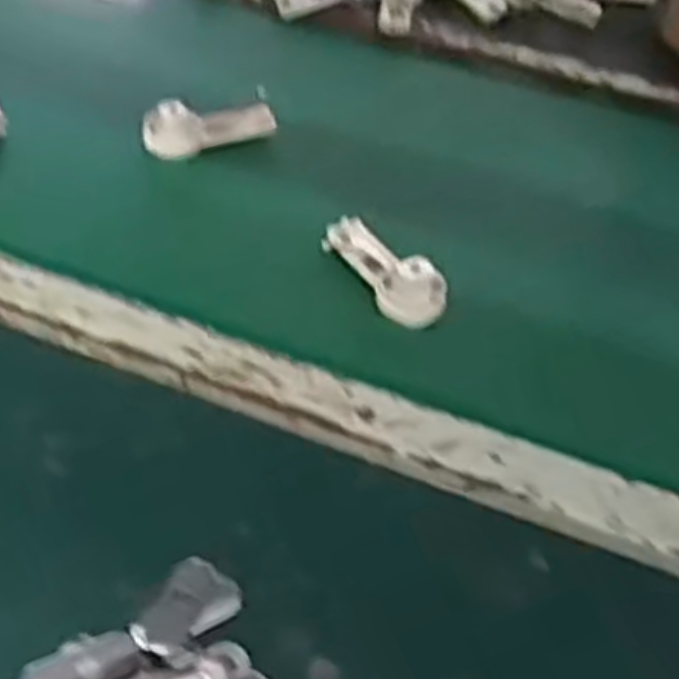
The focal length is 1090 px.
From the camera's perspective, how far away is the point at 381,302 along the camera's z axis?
0.651m

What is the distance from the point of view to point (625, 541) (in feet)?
1.761

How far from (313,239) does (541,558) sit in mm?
258

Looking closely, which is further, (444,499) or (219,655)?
(444,499)

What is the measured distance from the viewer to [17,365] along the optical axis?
22.72 inches

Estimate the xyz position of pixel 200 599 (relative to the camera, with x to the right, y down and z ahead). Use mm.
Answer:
(-61, 115, 476)

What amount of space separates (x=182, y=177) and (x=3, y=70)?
17.3 centimetres

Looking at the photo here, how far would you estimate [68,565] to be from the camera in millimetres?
506

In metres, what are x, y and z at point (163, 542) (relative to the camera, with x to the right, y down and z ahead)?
(-0.084, 0.097, 0.514)

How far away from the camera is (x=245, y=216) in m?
0.713

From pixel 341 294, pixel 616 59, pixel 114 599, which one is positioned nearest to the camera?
pixel 114 599

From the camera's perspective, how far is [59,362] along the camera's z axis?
22.91 inches

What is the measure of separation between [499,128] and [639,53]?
24.5 cm

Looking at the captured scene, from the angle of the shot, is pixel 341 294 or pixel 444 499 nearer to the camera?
pixel 444 499

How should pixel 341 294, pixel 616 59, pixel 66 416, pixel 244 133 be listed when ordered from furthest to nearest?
pixel 616 59 → pixel 244 133 → pixel 341 294 → pixel 66 416

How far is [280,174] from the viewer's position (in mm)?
725

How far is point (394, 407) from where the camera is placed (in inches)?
22.86

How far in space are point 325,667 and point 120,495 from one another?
0.134 meters

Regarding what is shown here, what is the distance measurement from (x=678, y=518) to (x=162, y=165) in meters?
0.403

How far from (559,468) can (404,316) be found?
137 mm

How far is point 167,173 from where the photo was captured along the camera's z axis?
0.743 meters

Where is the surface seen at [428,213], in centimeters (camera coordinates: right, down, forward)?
(7.7, -10.9, 94.9)

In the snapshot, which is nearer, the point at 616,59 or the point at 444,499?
the point at 444,499
